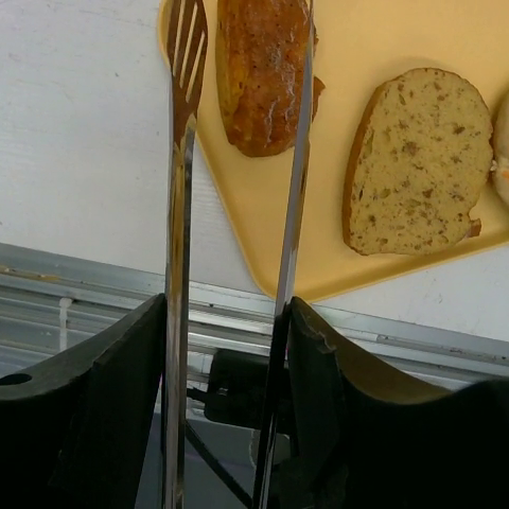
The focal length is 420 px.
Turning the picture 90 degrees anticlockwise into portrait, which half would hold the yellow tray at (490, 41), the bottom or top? top
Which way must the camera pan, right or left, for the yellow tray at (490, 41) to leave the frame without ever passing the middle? left
